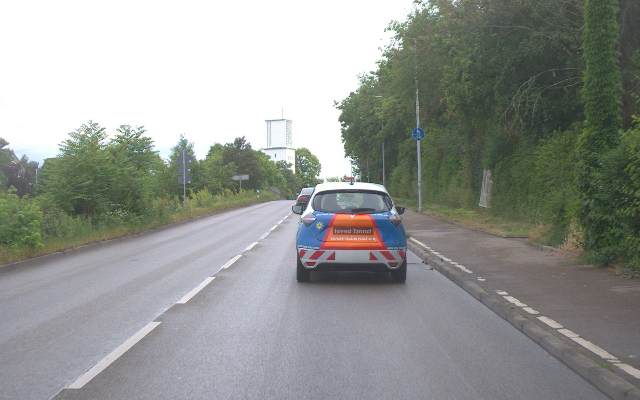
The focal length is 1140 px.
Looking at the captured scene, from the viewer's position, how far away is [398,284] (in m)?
17.0

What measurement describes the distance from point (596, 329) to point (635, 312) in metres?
1.50

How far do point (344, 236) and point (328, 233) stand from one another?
9.4 inches

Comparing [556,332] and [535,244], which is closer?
[556,332]

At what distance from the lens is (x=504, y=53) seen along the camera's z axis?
40.2 meters

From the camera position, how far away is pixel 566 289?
49.9 ft

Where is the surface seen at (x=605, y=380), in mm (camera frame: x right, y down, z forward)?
(2156, 1373, 8566)

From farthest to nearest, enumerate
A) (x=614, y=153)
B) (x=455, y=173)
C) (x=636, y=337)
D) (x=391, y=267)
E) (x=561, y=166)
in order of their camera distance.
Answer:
1. (x=455, y=173)
2. (x=561, y=166)
3. (x=614, y=153)
4. (x=391, y=267)
5. (x=636, y=337)

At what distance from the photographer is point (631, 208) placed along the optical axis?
56.6 feet

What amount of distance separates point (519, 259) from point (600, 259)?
11.4ft

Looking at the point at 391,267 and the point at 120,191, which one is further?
the point at 120,191

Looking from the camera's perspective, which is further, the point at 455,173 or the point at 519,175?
the point at 455,173

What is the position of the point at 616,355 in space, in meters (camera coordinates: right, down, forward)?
(2.51, 1.33, 9.60)

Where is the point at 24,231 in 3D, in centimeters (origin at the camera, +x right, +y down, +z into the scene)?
(-586, 70, 2280)

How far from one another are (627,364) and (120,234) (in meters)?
22.9

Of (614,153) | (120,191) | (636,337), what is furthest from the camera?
(120,191)

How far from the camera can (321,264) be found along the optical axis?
16.6 meters

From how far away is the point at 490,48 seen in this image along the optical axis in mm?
36995

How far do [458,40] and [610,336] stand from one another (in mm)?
32812

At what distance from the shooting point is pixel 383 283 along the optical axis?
54.5 ft

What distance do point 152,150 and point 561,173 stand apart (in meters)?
15.9

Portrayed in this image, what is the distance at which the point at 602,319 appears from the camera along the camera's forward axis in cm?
1201

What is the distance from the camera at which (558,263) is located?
19.8 meters
